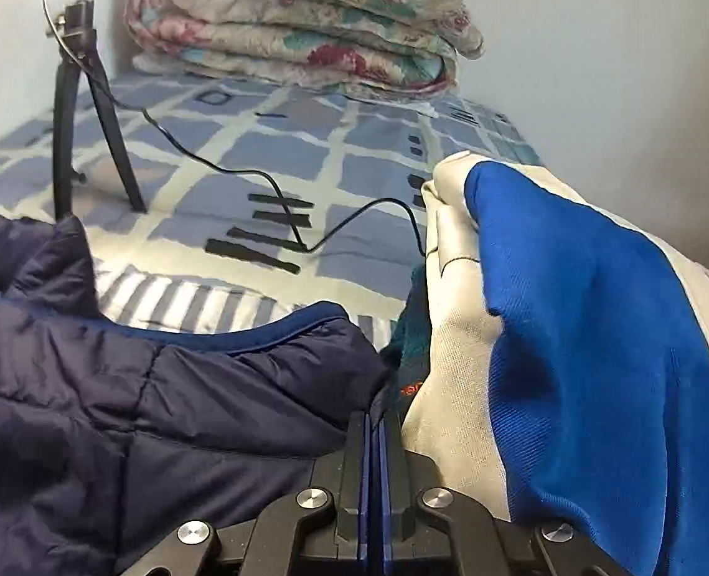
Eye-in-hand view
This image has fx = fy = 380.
> Which has more distance from the camera: the jacket at pixel [71, 408] or the folded floral quilt at pixel [307, 22]?
The folded floral quilt
> Which has more distance from the camera: the point at [45, 354] or the point at [385, 251]?
The point at [385, 251]
> Which has more distance from the camera: the point at [511, 209] or the point at [304, 346]?
The point at [304, 346]
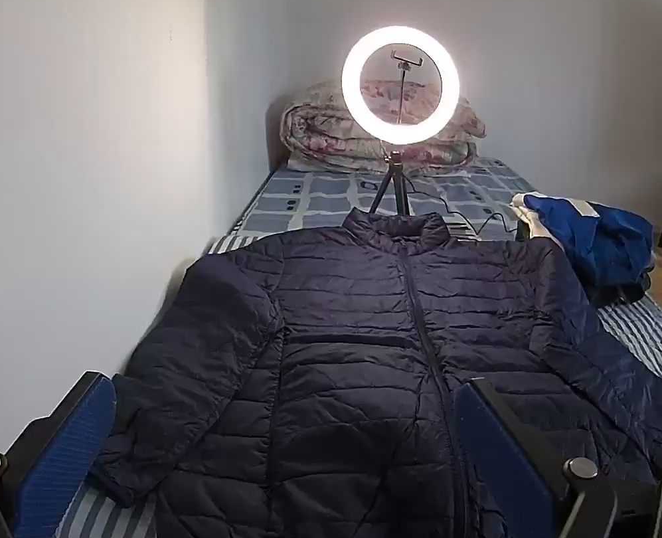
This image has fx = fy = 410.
> Which has more distance from the camera: the point at [412, 104] or the point at [200, 472]?
The point at [412, 104]
> Which has more distance from the camera: the dark navy quilted jacket at pixel [366, 368] or the point at [383, 129]?
The point at [383, 129]
> Which has more distance from the camera: the point at [121, 17] or the point at [544, 122]?
The point at [544, 122]
